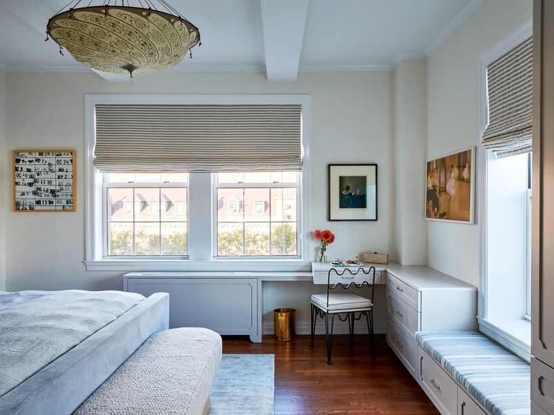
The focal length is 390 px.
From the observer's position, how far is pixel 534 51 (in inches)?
56.3

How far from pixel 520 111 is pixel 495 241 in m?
0.90

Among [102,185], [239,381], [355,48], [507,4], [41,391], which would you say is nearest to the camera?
[41,391]

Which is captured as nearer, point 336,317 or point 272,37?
point 272,37

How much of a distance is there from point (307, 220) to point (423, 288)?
158cm

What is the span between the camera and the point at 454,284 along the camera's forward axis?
115 inches

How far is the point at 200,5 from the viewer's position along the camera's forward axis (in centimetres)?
288

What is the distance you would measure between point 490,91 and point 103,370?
2.86m

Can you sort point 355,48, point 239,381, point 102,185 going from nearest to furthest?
point 239,381 < point 355,48 < point 102,185

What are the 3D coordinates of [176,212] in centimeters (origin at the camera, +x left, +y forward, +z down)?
(110, 429, 5)

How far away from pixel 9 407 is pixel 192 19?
2800mm

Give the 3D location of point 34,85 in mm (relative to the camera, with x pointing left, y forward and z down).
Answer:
(2543, 4184, -1287)

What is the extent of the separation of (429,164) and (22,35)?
379cm

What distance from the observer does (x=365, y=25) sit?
3.19 metres

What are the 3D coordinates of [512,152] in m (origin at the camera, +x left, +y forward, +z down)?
(-1.49, 2.45, -0.35)

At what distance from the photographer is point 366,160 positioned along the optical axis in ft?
13.5

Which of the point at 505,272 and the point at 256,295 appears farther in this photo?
the point at 256,295

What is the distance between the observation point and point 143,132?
13.7ft

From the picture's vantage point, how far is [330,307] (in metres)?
3.41

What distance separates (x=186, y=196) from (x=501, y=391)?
3.34 metres

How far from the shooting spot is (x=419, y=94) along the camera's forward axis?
3.83m

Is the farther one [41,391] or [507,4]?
[507,4]

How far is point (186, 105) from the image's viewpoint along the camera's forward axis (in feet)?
13.7
